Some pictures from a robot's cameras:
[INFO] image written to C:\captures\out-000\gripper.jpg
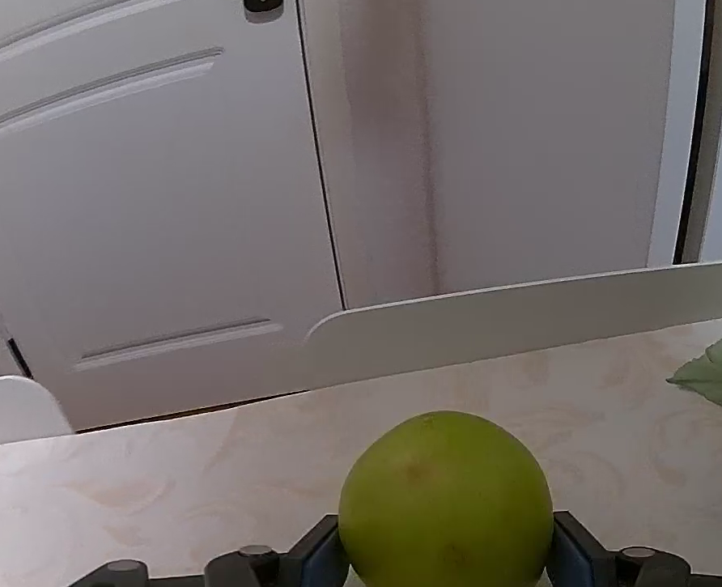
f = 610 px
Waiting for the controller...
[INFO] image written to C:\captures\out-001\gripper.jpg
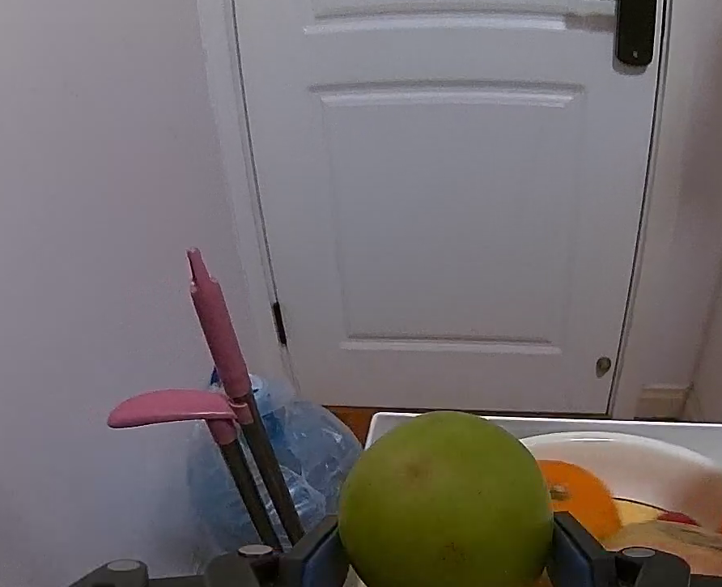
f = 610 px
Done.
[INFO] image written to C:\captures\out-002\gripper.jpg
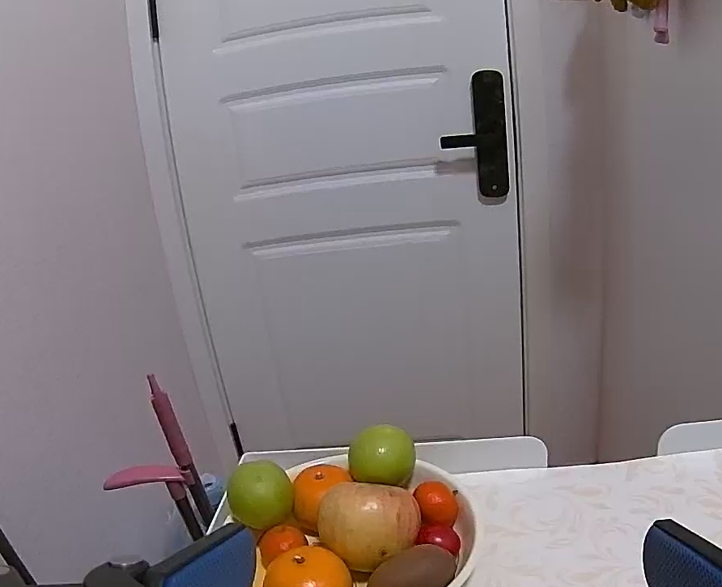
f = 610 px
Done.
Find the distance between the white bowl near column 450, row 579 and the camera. 36.7 cm
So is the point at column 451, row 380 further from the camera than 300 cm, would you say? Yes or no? no
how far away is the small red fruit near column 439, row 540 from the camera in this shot 40.9 cm
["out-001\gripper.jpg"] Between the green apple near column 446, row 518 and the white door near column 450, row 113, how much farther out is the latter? 95.8 cm
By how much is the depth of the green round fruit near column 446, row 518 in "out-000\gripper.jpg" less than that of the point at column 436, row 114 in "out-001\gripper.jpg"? 96.3 cm
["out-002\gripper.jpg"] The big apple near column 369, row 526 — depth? 38.7 cm
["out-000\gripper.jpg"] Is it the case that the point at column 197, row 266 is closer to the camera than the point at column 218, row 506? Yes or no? no
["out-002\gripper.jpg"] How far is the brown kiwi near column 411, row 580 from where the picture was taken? 35.7 cm
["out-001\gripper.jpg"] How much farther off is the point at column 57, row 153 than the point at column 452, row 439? 57.6 cm
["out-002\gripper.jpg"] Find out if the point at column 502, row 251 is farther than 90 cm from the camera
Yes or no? yes
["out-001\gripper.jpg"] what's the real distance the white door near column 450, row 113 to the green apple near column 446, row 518 103.9 cm
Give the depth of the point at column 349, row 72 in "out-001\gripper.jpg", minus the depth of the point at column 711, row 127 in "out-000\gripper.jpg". 79.5 cm
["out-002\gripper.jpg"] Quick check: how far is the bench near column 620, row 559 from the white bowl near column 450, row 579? 13.9 cm
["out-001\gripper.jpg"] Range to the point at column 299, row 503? 76.6 cm
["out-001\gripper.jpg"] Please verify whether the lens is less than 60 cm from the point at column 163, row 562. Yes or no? no
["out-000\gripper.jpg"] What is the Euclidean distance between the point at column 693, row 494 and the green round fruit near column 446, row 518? 11.1 cm
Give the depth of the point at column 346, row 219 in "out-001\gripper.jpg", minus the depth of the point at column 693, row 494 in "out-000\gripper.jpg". 104.8 cm
